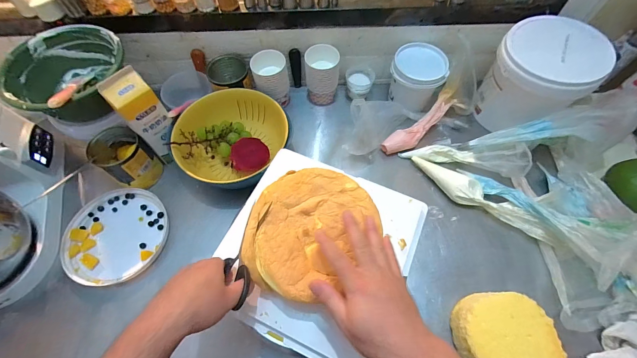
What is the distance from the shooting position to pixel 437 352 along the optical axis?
272 millimetres

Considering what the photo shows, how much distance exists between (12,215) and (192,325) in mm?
520

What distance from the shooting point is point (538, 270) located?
0.593 metres

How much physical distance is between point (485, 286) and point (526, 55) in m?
0.470

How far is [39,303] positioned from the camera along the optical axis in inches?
22.22

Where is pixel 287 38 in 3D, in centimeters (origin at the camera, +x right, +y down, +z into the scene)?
(-7.2, -33.2, 68.1)

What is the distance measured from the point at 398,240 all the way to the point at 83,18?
0.810 meters

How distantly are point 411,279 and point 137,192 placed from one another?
0.620 metres

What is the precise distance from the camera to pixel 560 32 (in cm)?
59.3

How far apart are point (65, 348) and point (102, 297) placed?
9.3 centimetres

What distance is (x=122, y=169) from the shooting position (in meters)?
0.605

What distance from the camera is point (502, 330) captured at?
1.548 feet

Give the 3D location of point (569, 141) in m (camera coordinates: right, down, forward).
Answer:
(0.543, -0.081, 0.625)

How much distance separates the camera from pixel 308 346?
396 millimetres

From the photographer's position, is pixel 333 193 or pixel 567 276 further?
pixel 567 276

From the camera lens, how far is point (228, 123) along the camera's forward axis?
681 mm

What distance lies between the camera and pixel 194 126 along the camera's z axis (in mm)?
666

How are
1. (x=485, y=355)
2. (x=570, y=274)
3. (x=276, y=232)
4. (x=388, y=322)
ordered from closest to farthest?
(x=388, y=322) → (x=276, y=232) → (x=485, y=355) → (x=570, y=274)

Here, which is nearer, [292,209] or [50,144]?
[292,209]

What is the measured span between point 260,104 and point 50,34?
461mm

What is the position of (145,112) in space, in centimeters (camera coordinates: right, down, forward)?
(-34.3, -13.1, 57.4)

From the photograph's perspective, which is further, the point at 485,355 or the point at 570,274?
the point at 570,274

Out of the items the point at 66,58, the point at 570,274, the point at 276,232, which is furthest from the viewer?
the point at 66,58
